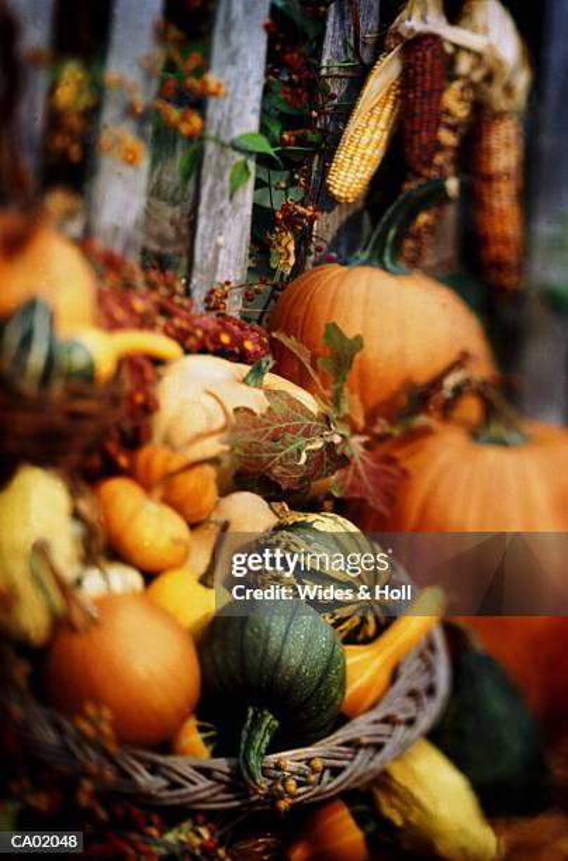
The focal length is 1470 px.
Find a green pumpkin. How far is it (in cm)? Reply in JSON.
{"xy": [274, 674], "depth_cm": 138.0}
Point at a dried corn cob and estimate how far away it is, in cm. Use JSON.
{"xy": [439, 166], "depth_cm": 147.6}
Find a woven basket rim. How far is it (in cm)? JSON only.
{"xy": [222, 774], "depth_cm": 136.9}
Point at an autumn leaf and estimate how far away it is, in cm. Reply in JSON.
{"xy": [286, 442], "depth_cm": 142.1}
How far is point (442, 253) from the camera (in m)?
1.499
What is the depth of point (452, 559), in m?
1.449
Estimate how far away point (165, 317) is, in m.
1.392
